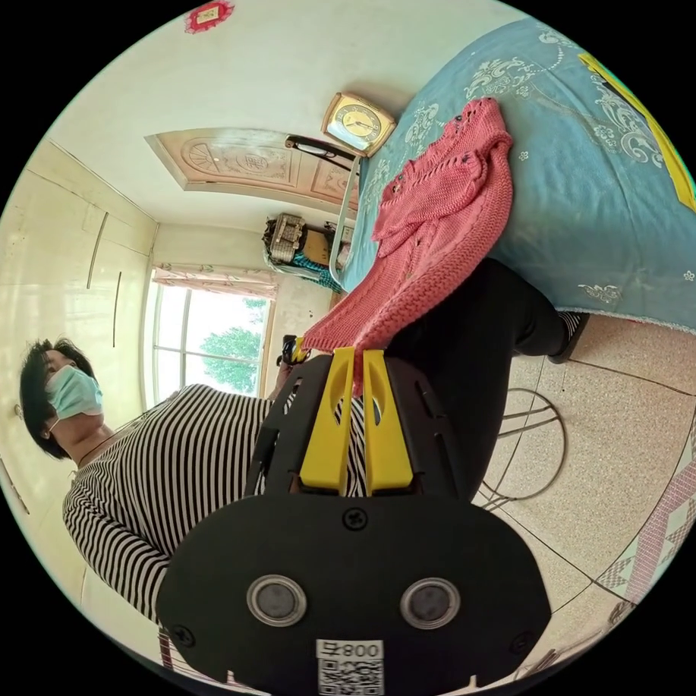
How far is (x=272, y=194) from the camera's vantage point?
1.617 meters

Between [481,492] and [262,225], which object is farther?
[262,225]

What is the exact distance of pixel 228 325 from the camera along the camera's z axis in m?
2.755

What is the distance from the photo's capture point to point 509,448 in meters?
0.528

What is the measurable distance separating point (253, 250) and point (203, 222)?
828 millimetres

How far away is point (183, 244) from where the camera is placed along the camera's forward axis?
219.7cm

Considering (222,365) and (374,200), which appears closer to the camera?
(374,200)

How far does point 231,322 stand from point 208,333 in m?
0.417

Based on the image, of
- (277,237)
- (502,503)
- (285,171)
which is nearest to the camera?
(502,503)

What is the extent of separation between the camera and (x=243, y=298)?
8.829ft

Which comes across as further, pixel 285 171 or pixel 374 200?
pixel 285 171

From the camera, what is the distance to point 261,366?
2.879m

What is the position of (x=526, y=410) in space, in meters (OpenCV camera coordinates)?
(0.560, 0.195, 0.504)

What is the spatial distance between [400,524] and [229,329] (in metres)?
3.239

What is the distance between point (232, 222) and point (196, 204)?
555mm

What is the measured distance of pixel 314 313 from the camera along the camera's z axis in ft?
9.505

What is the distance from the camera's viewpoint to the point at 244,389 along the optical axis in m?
3.024

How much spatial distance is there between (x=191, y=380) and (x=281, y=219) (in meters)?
2.658

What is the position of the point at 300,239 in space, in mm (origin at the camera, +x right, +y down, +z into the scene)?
(-508, -1155, 2073)

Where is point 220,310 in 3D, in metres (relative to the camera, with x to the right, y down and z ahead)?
(-1.802, -0.542, 2.672)

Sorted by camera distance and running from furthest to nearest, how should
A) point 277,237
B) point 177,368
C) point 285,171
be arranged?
point 177,368 > point 277,237 > point 285,171

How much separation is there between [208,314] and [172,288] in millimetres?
715

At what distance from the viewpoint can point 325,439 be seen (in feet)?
0.231
